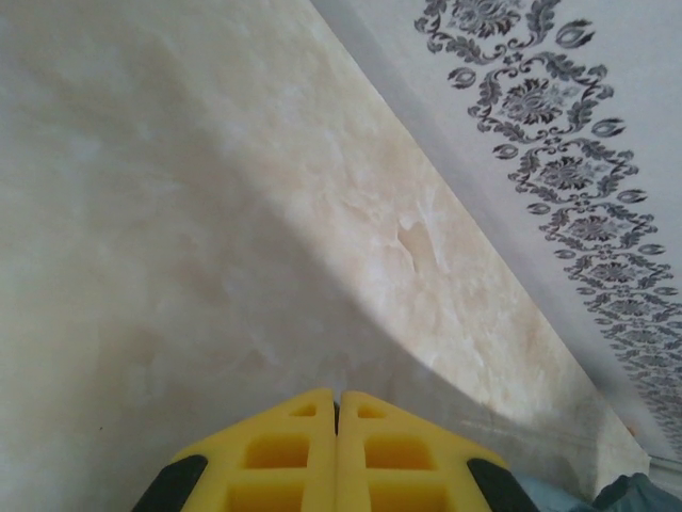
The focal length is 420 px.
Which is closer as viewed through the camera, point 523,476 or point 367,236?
point 367,236

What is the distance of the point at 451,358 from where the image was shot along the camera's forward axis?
0.945 ft

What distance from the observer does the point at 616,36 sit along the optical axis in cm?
18.0

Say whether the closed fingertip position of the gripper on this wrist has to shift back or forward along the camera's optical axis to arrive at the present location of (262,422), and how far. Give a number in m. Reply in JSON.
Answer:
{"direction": "back", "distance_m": 0.018}

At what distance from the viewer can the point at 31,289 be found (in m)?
0.128

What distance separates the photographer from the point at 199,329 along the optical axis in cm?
16.6

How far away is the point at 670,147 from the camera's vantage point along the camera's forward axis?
0.709 feet

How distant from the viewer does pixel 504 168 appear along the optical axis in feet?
0.889

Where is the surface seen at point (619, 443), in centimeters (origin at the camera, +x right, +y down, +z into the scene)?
(39.8, 25.5, 57.6)

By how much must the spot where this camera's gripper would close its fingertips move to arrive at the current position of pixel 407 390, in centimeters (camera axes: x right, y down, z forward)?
(4.4, 4.5, 16.1)

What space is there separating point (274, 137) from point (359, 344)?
4.53 inches

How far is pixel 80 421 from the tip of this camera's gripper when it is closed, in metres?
0.096

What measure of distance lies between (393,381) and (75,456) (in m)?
0.163

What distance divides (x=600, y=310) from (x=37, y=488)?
42.2cm

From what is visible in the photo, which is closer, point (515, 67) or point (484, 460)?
point (484, 460)

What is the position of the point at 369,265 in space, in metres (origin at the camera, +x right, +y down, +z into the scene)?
(0.020, 0.003, 0.234)

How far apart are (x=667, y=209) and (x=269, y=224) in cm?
24.1

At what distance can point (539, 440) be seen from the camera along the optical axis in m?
0.389

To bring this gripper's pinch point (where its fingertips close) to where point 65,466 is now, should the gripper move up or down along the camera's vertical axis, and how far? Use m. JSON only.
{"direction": "down", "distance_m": 0.032}

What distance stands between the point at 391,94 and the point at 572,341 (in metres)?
0.345

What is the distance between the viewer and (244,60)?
182 mm

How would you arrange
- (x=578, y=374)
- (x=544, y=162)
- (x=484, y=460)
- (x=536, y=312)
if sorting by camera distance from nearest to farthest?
1. (x=484, y=460)
2. (x=544, y=162)
3. (x=536, y=312)
4. (x=578, y=374)

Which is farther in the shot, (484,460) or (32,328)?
(32,328)

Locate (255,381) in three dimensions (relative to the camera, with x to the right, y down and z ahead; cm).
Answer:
(-3.4, 5.3, 18.2)

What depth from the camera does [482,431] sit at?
0.315 metres

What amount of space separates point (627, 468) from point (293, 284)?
0.666 metres

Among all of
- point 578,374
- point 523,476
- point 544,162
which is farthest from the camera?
point 578,374
